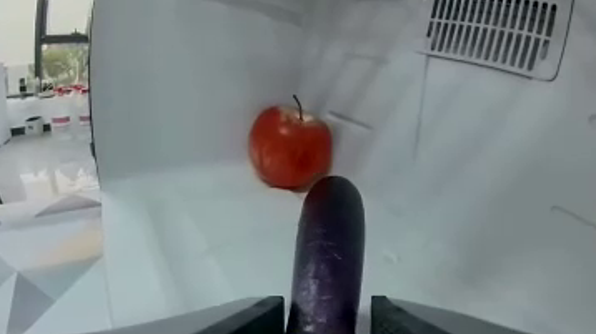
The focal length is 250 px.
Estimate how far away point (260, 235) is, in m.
0.190
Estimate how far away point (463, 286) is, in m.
0.165
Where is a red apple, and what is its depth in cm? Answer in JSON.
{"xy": [288, 147], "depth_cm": 21.8}
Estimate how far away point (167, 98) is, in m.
0.191
